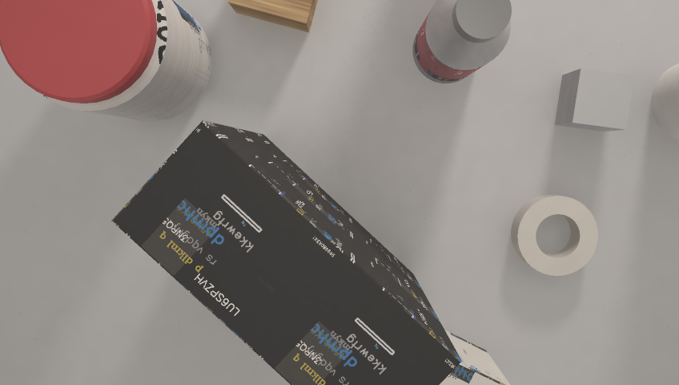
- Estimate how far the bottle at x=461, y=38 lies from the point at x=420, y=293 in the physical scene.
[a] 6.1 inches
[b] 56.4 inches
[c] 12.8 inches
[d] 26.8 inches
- a
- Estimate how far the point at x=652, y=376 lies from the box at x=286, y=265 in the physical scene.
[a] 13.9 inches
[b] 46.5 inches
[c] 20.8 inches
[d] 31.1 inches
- a
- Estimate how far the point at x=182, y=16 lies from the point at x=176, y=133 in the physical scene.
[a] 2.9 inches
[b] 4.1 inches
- b
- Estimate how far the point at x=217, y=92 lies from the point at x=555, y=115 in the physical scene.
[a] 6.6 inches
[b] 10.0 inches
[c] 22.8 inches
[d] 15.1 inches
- b
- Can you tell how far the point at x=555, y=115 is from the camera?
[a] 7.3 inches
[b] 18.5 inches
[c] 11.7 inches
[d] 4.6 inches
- b
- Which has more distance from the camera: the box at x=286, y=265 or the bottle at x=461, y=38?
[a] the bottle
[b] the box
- a
